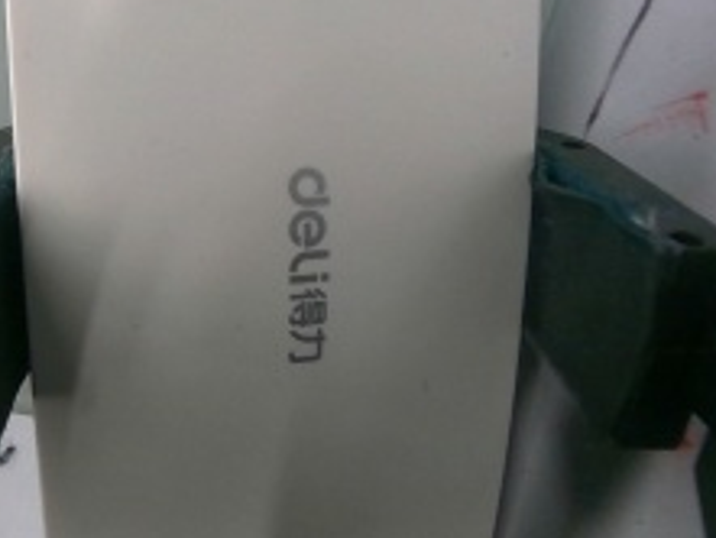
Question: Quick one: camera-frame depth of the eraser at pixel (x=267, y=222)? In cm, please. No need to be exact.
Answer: approximately 8cm

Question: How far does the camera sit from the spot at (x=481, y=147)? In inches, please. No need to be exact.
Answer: approximately 3in

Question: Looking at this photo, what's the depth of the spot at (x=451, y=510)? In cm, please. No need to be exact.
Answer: approximately 10cm

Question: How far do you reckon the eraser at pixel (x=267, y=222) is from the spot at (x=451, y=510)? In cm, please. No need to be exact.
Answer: approximately 5cm

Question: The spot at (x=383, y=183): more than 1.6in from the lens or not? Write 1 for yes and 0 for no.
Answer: 1

